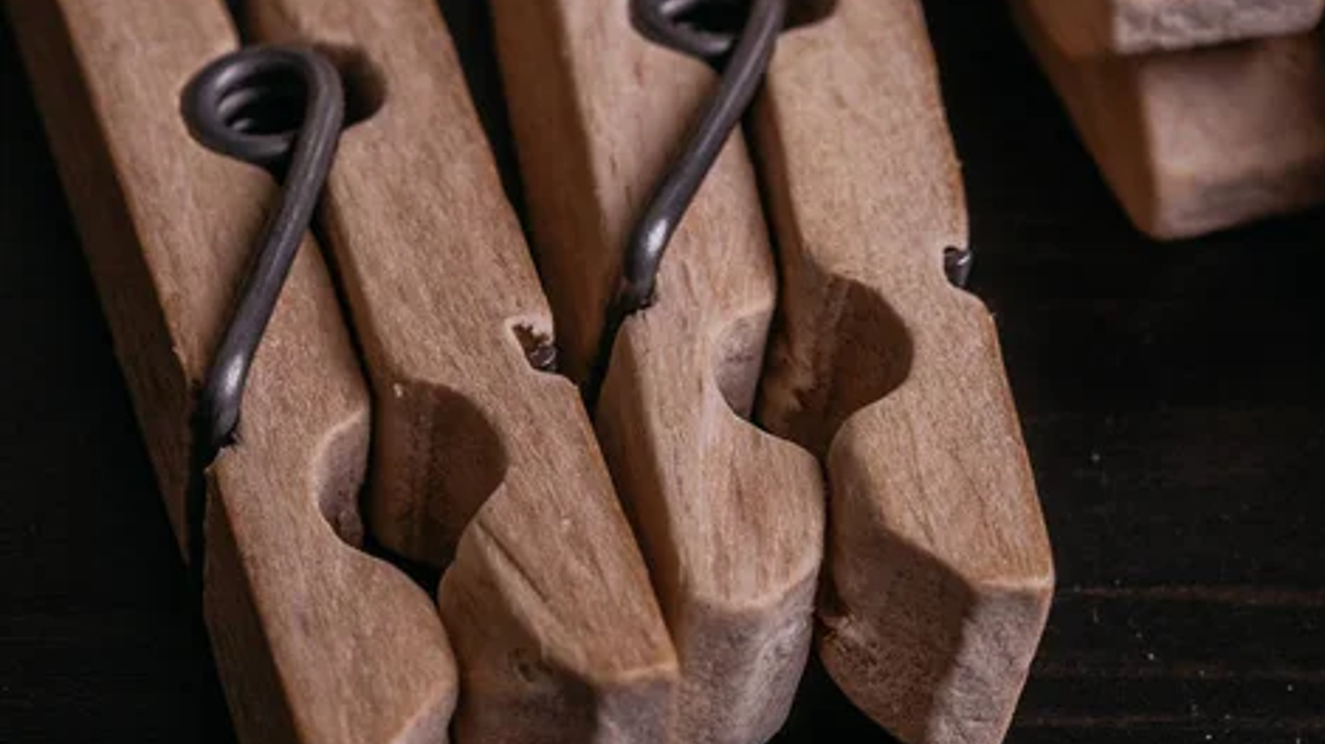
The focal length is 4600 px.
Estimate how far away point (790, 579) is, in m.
0.135
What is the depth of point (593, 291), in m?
0.144
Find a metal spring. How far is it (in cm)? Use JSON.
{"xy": [291, 147], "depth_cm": 14.5}
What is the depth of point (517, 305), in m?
0.142
